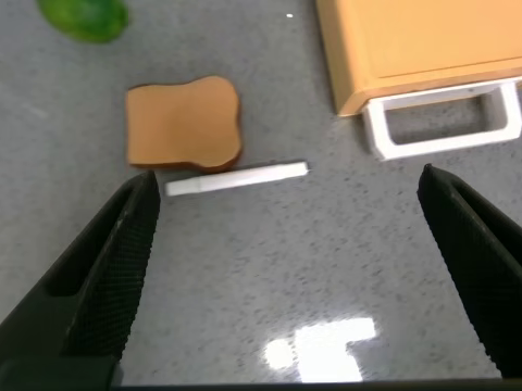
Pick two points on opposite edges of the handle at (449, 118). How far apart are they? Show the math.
Real size ≈ 15.0 cm
Edges: (366, 131), (520, 107)
Size in pixels = √((520 − 366)² + (131 − 107)²) = 156 px
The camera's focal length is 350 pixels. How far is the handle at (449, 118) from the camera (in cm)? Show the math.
Distance = focal length × real size / size in pixels = 350 × 15.0 / 156 = 33.7 cm
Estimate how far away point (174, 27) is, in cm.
38.4
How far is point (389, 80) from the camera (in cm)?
29.8
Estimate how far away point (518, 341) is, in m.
0.073
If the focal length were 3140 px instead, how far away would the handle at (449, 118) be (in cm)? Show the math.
Distance = focal length × real size / size in pixels = 3140 × 15.0 / 156 = 301.9 cm
